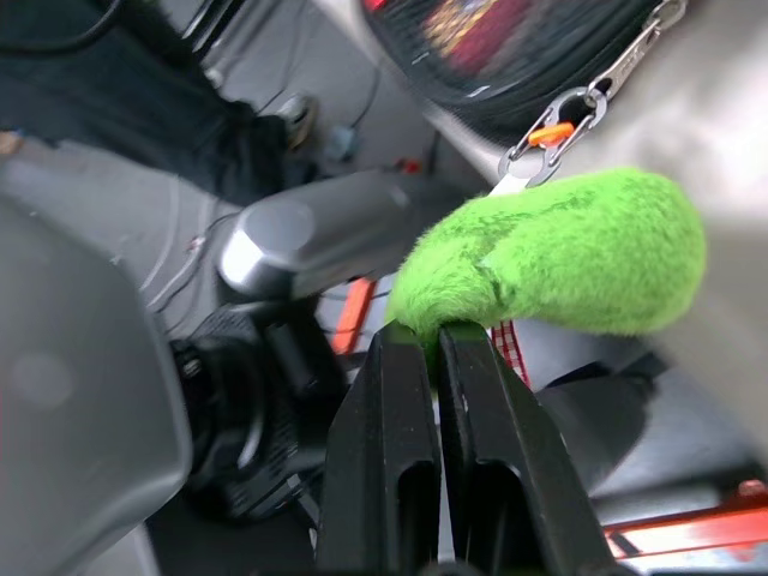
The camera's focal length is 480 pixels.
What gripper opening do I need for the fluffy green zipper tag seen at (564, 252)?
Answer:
2.6 centimeters
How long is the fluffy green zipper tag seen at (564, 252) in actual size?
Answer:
5.4 centimeters
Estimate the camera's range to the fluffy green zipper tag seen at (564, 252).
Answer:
8.0 centimeters
